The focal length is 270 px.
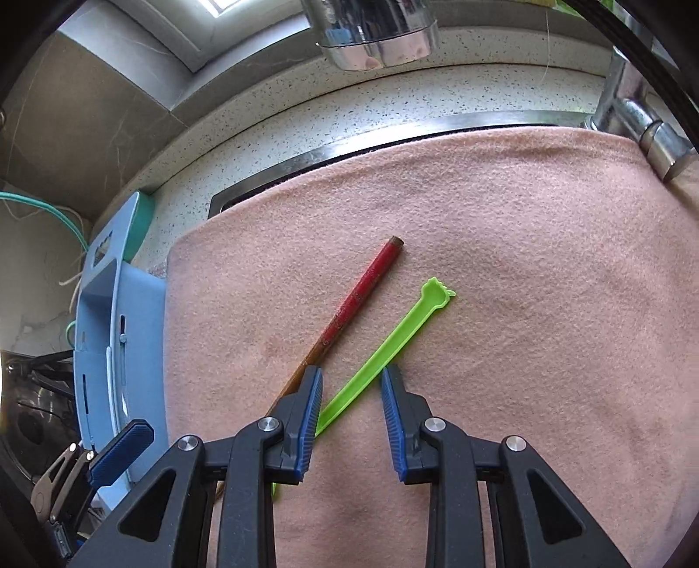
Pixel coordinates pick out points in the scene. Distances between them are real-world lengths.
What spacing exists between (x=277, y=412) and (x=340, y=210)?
110 mm

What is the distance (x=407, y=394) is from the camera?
9.6cm

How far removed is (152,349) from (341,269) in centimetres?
17.7

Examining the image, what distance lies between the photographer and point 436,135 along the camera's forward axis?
0.174m

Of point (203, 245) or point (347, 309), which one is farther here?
point (203, 245)

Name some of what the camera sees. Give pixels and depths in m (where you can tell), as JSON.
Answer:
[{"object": "red-tipped wooden chopstick", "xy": [354, 302], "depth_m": 0.127}, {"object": "blue basket", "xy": [101, 350]}, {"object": "green plastic spoon", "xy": [385, 354], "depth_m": 0.122}]

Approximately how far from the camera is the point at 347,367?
12.7 cm

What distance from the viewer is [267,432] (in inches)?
2.88

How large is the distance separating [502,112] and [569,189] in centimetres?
12.1

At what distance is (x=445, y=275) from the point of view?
119mm

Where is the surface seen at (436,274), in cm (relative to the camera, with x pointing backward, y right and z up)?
(-12.1, 4.0, 1.4)

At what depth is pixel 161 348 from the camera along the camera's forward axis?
0.191 meters

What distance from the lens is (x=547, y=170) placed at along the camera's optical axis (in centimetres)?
10.6

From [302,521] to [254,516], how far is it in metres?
0.109

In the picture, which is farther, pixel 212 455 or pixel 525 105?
pixel 525 105

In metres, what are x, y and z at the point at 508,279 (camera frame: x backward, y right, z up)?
(-0.108, 0.071, 0.011)

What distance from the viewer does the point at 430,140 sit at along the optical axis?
126 mm
